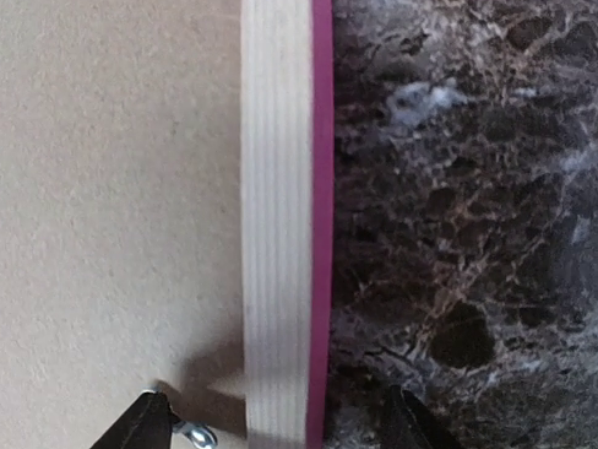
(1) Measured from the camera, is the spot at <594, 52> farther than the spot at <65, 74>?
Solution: no
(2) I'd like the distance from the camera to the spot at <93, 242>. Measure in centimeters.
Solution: 11.0 cm
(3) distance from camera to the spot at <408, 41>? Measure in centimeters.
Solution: 8.4 cm
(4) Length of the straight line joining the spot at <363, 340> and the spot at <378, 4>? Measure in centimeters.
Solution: 7.8 cm
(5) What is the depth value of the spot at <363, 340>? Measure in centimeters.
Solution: 9.9 cm
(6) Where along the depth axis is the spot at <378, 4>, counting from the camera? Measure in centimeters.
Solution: 8.4 cm
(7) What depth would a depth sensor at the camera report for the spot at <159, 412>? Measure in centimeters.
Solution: 9.0 cm
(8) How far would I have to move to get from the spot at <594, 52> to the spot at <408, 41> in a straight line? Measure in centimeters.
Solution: 4.4 cm
